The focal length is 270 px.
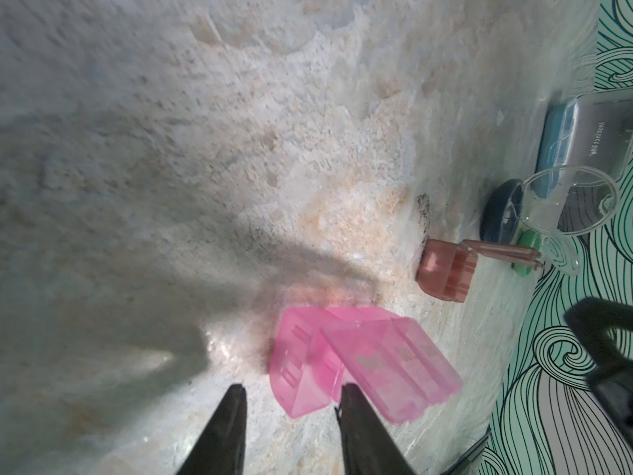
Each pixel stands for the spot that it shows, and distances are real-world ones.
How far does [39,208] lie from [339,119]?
108mm

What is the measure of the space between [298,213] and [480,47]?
189 mm

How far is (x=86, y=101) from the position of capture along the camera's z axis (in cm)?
6.2

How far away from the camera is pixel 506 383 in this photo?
0.686 m

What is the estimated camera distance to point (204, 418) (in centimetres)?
10.6

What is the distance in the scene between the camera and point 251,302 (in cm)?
11.0

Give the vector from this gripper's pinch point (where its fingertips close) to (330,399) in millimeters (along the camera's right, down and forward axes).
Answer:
(14, 17, 26)

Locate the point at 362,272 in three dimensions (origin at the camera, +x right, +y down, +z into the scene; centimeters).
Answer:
(2.6, 2.0, 16.0)

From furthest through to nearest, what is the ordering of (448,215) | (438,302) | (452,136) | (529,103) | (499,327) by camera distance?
(499,327)
(529,103)
(438,302)
(448,215)
(452,136)

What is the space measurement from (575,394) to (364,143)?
0.803 meters

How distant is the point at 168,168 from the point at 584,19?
0.555 m

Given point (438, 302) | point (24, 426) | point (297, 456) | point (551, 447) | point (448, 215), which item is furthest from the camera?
point (551, 447)

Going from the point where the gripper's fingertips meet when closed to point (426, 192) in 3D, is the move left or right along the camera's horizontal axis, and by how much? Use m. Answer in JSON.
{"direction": "right", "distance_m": 0.083}

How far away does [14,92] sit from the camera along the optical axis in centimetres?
5.3

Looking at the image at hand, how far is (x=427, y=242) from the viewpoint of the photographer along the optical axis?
8.25 inches

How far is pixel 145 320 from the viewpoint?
0.082 m

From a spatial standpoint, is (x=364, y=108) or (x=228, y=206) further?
(x=364, y=108)

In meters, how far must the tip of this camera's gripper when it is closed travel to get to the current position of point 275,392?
0.032

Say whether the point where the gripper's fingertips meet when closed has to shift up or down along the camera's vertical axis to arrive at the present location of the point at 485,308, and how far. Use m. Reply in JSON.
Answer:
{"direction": "down", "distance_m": 0.036}

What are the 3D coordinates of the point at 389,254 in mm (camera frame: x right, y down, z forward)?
(45, 11, 175)

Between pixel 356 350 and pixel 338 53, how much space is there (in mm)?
115

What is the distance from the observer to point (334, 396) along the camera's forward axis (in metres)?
0.118

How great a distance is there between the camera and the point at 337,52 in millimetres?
113

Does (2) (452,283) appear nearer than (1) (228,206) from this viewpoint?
No

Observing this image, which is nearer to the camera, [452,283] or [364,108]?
[364,108]

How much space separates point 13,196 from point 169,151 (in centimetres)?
3.7

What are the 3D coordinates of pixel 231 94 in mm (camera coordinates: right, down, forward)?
(-29, -44, 86)
